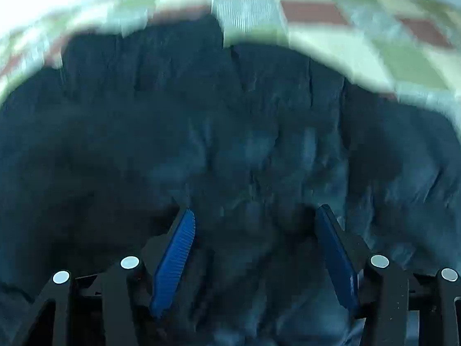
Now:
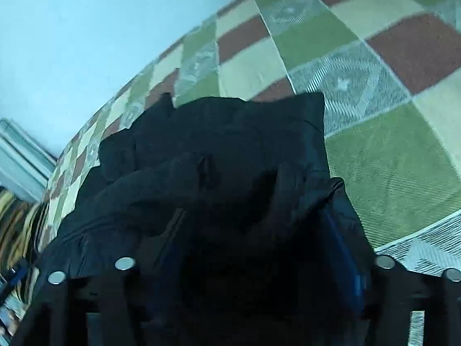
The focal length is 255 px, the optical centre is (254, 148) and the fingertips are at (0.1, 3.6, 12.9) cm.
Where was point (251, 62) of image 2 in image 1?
[341, 46]
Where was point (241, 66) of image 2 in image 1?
[326, 43]
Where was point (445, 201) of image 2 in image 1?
out of view
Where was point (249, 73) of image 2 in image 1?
[340, 55]
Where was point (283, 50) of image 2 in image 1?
[387, 57]
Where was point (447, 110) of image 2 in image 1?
out of view
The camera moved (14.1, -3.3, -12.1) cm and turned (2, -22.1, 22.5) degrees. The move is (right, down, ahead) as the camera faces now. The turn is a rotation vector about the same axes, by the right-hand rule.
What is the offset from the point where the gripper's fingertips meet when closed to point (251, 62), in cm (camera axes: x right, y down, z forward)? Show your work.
In image 1: (341, 46)
Lens distortion: large, but it mostly cancels out here
Without the rotation = (341, 46) rotated by (-2, 22.1, -22.5) degrees = (410, -15)
Disparity in x = 410 - 251 = 159 px
Pixels from centre = 410 - 254 = 156 px
Depth = (focal length * move right - pixels from centre * move ahead) / disparity = (255 * 14.1 - 156 * (-12.1)) / 159 = (3595.5 - (-1887.6)) / 159 = 5483.1 / 159 = 34.5 cm
Right of the camera: about -0.4 cm
Down from the camera: about -12.1 cm
From the fingertips = (right, down, depth) - fingertips = (-0.4, -12.1, 34.5) - (0.1, 3.6, 12.9) = (-0.5, -15.7, 21.6) cm
Between the fingers? no
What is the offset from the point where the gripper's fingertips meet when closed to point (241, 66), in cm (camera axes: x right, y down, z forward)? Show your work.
In image 1: (326, 43)
Lens distortion: large, but it mostly cancels out here
Without the rotation = (326, 43) rotated by (-2, 22.1, -22.5) degrees = (390, -7)
Disparity in x = 390 - 241 = 149 px
Pixels from centre = 390 - 254 = 136 px
Depth = (focal length * move right - pixels from centre * move ahead) / disparity = (255 * 14.1 - 136 * (-12.1)) / 149 = (3595.5 - (-1645.6)) / 149 = 5241.1 / 149 = 35.2 cm
Right of the camera: about -1.9 cm
Down from the camera: about -11.8 cm
From the fingertips = (right, down, depth) - fingertips = (-1.9, -11.8, 35.2) - (0.1, 3.6, 12.9) = (-2.0, -15.4, 22.3) cm
Between the fingers? no
